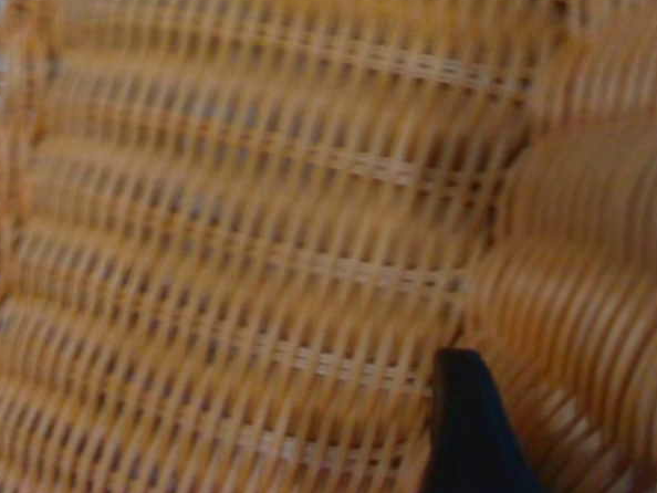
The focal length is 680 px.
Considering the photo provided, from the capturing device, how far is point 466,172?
0.153 metres

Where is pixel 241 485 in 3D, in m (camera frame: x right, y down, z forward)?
(-0.022, 0.060, 0.169)

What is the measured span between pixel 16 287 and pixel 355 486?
103mm

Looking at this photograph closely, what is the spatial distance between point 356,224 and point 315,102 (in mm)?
30

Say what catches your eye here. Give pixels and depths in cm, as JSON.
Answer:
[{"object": "orange weave", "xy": [242, 228], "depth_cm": 16.5}]

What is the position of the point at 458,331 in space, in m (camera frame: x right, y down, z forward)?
(0.030, 0.020, 0.157)

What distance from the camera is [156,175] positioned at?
16.9 centimetres

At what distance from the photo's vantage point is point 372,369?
0.162 metres

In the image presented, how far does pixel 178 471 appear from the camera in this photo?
0.565 ft

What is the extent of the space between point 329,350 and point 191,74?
7.5cm

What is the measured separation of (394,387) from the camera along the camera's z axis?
0.161 m

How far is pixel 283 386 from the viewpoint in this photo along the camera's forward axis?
166mm

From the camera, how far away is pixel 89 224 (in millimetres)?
175

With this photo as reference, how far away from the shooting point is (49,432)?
0.592ft

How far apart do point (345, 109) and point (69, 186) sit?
75mm
